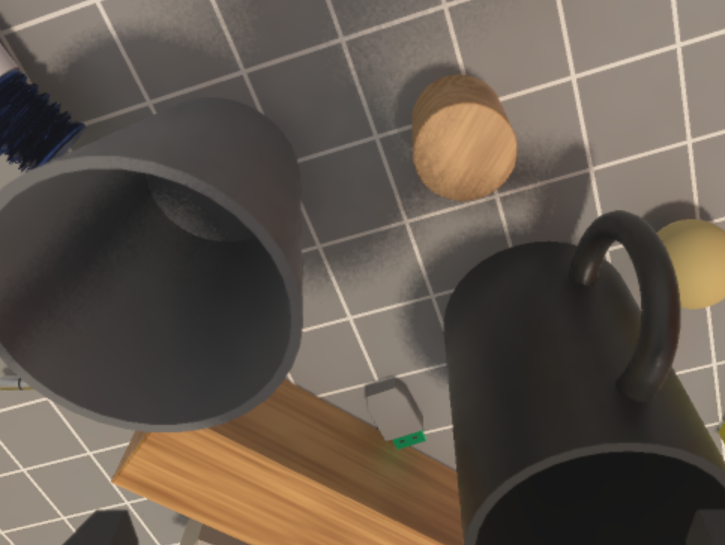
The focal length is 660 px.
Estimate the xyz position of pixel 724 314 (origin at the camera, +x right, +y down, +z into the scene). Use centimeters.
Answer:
(15.1, 1.8, 26.7)

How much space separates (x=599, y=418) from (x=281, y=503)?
14.5 cm

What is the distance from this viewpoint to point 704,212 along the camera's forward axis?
0.243 meters

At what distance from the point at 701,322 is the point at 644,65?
0.115m

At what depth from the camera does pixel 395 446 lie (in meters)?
0.306

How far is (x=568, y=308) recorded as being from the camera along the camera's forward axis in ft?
0.703

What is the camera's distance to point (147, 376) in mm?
204

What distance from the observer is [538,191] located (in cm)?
24.3

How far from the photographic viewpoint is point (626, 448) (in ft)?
0.540

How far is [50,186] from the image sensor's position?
178 millimetres

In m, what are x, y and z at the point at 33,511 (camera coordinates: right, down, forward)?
(-0.163, 0.119, 0.348)

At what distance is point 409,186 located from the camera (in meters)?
0.245
